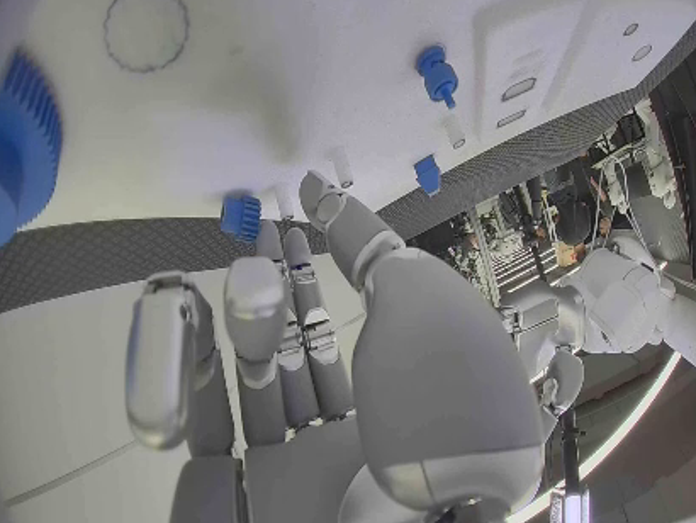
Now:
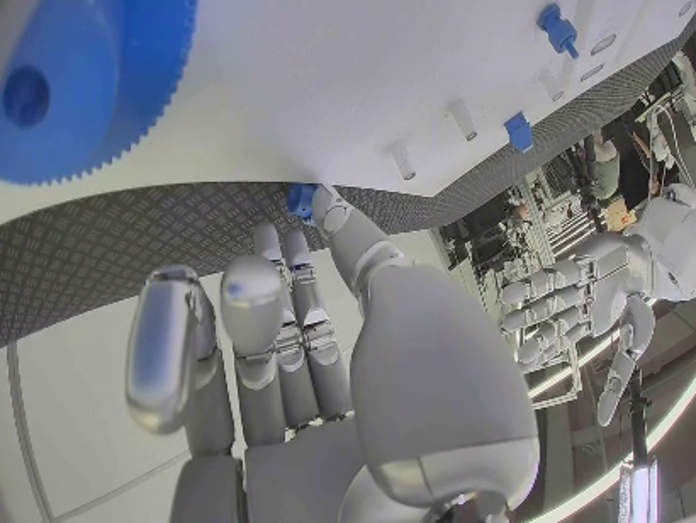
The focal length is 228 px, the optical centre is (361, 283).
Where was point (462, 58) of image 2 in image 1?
[322, 112]
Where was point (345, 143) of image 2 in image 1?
[220, 190]
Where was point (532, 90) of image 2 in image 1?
[439, 135]
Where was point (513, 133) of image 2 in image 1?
[421, 175]
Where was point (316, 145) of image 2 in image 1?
[191, 193]
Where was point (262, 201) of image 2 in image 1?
[161, 230]
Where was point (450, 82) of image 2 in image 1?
[318, 133]
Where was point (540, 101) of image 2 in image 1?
[456, 144]
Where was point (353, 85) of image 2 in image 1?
[206, 150]
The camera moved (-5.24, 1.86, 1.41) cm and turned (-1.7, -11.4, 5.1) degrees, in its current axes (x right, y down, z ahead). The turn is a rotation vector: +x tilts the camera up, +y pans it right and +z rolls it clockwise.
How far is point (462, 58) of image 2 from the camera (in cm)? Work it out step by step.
Same point in image 1: (322, 112)
Lens distortion: too large to triangulate
Depth ≈ 8.1 cm
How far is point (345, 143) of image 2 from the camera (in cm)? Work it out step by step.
Same point in image 1: (220, 190)
Lens distortion: too large to triangulate
Depth ≈ 11.2 cm
